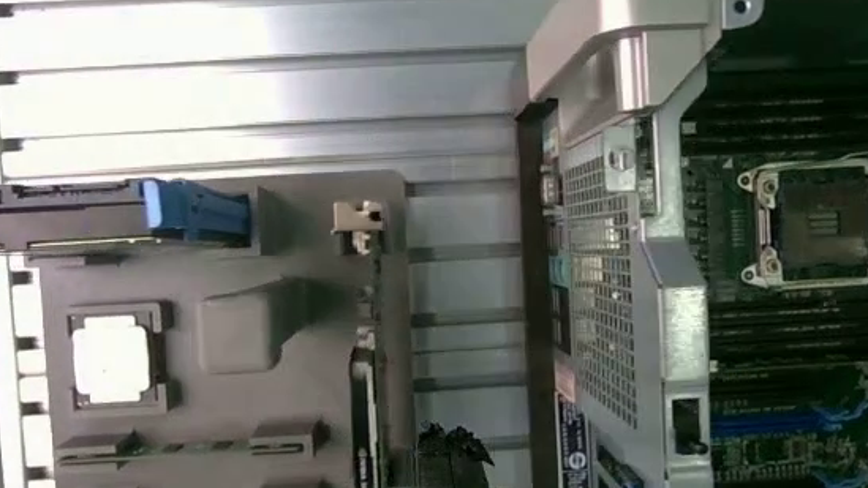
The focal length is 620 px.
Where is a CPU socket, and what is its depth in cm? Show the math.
Pixel: (827, 225)
Edge pixels: (823, 161), (827, 288)
Apparent size = √((827 - 823)² + (288 - 161)²) = 127 px
Real size ≈ 7.5 cm
Depth = focal length · real size / apparent size = 620 · 7.5 / 127 = 36.6 cm
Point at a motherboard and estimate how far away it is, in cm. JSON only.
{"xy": [803, 185], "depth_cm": 36.5}
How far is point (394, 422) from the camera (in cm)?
37.7
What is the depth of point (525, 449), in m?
0.384
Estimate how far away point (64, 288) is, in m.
0.367
